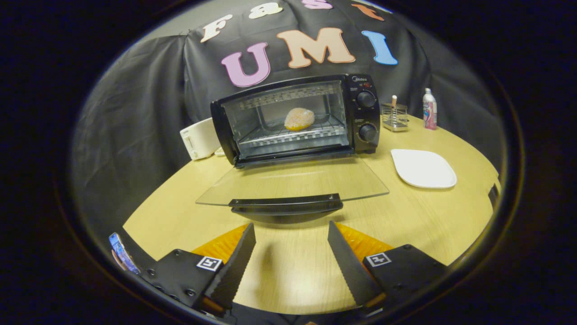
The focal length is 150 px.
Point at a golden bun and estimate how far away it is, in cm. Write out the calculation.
Location: (299, 119)
Edges: (285, 119), (314, 119)
Size in the image = 314 - 285 = 29 px
Physical size ~ 6.8 cm
Depth = focal length * physical size / size in the image = 150 * 6.8 / 29 = 35.2 cm
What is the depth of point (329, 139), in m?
0.32
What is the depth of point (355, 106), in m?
0.24
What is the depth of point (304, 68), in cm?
57.6
